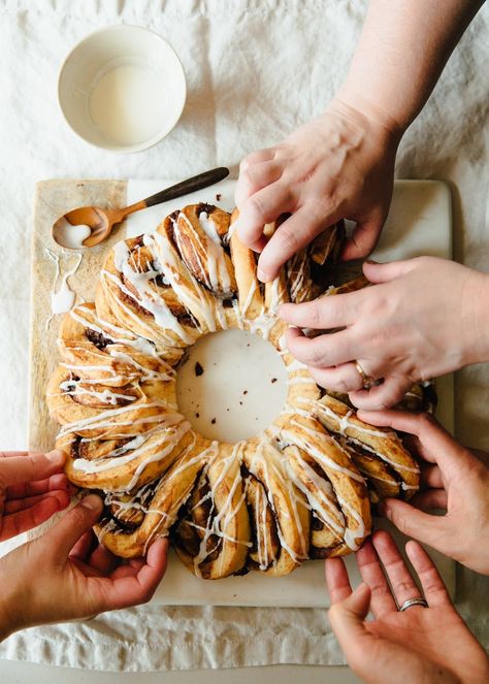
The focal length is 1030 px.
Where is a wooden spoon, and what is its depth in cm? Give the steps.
Location: (105, 220)
Endpoints: (54, 238), (227, 170)
Apparent size = √((227 − 54)² + (238 − 170)²) = 186 px
Real size ≈ 16.1 cm
Depth = focal length × real size ÷ apparent size = 1030 × 16.1 ÷ 186 = 89.2 cm
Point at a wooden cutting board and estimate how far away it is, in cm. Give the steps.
Location: (63, 195)
Endpoints: (103, 183), (357, 582)
Apparent size = √((357 − 103)² + (582 − 183)²) = 473 px
Real size ≈ 40.9 cm
Depth = focal length × real size ÷ apparent size = 1030 × 40.9 ÷ 473 = 89.1 cm
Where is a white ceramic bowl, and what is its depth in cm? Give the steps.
Location: (122, 89)
Endpoints: (59, 98), (184, 78)
Apparent size = √((184 − 59)² + (98 − 78)²) = 127 px
Real size ≈ 11.1 cm
Depth = focal length × real size ÷ apparent size = 1030 × 11.1 ÷ 127 = 90.0 cm
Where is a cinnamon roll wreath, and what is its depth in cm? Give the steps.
Location: (162, 446)
Endpoints: (109, 254), (307, 557)
Apparent size = √((307 − 109)² + (557 − 254)²) = 362 px
Real size ≈ 29.1 cm
Depth = focal length × real size ÷ apparent size = 1030 × 29.1 ÷ 362 = 82.8 cm
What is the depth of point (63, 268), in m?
0.897
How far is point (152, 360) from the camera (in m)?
0.840
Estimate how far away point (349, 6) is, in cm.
94.2
